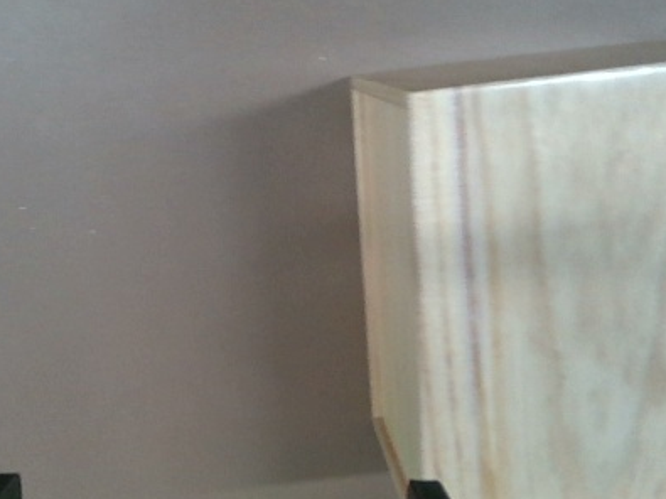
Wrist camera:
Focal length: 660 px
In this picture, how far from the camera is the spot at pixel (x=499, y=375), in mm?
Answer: 439 mm
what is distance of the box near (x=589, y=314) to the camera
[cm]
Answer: 43.4 cm
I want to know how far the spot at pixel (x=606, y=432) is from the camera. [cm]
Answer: 46.3 cm
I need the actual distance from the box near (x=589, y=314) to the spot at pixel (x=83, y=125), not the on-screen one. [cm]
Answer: 42.9 cm
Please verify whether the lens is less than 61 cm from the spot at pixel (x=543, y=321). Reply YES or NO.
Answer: YES
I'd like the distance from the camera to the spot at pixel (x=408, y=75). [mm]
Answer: 532 mm
